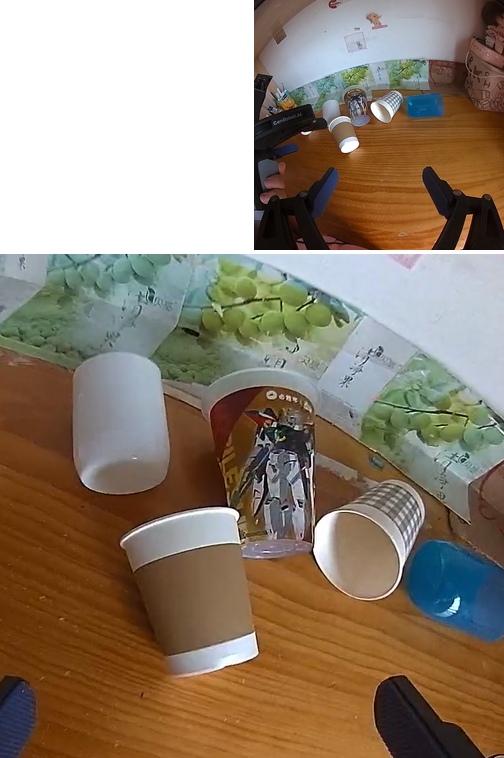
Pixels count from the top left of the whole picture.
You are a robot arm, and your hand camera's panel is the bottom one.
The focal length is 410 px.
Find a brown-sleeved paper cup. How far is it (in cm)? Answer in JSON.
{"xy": [193, 591], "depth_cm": 21.2}
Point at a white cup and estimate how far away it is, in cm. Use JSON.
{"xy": [120, 424], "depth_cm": 24.3}
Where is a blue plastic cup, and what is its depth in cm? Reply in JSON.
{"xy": [463, 591], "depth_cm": 28.2}
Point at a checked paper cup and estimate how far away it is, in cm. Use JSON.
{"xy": [369, 538], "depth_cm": 27.2}
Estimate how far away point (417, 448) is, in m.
0.39
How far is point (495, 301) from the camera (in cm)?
21.7
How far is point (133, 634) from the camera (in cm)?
25.3
